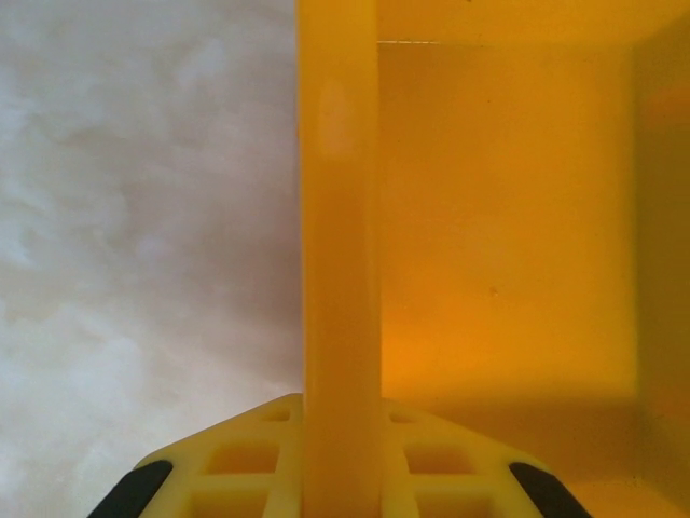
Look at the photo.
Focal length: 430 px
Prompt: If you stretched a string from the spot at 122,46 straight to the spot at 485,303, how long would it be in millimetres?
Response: 133mm

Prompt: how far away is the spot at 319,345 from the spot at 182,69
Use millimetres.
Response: 108mm

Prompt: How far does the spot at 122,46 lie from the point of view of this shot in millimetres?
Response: 124mm

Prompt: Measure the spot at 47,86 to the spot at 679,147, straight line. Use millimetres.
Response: 183mm

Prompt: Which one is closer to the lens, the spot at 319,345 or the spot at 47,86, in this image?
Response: the spot at 319,345

